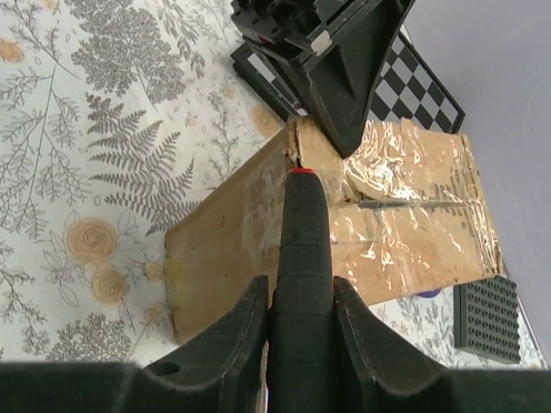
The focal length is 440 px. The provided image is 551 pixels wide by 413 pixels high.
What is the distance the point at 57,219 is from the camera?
0.364 metres

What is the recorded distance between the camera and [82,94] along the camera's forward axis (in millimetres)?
410

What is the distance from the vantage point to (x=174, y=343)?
1.246 ft

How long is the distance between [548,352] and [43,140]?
0.786 m

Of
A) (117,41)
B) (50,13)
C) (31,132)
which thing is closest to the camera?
(31,132)

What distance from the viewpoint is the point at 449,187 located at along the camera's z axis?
299mm

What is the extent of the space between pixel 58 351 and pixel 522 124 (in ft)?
2.243

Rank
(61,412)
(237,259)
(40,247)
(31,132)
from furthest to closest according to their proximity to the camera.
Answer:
(31,132)
(40,247)
(237,259)
(61,412)

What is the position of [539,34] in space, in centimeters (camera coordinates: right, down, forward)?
(38.6, -25.2, 62.2)

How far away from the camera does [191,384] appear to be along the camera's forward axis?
0.064 metres

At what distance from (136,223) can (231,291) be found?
156mm

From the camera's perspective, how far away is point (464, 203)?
0.982 ft

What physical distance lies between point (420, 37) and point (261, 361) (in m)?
0.786

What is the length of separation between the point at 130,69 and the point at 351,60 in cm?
29.3

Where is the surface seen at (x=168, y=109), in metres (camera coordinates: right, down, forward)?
(-0.107, -0.097, 0.452)

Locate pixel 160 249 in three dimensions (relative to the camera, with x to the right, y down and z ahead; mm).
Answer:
(-103, 39, 401)

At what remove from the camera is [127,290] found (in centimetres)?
37.4

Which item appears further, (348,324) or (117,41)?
(117,41)

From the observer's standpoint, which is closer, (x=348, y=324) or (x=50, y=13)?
(x=348, y=324)

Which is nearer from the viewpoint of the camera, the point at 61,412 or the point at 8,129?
the point at 61,412

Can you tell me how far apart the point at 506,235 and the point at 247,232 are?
0.607m

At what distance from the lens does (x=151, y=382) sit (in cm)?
4.1

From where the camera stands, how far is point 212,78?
1.622 feet
